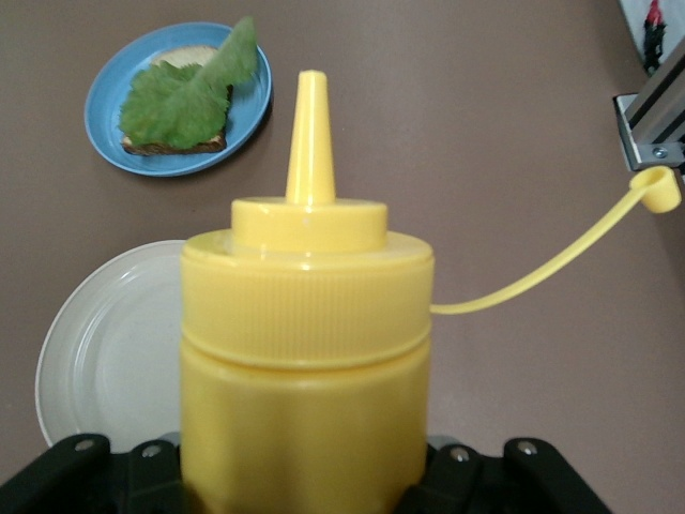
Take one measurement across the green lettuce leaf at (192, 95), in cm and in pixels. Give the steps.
Actual span ≈ 15.0 cm
Endpoints: (123, 131), (256, 63)
Span in pixels = √((256 − 123)² + (131 − 63)²) = 149 px
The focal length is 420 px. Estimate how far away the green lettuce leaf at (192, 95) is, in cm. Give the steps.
Distance from the camera = focal length × actual span / span in pixels = 420 × 15.0 / 149 = 42.3 cm
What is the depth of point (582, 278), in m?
0.348
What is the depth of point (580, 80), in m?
0.421
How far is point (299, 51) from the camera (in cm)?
46.6
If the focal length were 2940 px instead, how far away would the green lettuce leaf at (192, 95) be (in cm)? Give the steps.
Distance from the camera = focal length × actual span / span in pixels = 2940 × 15.0 / 149 = 296.0 cm
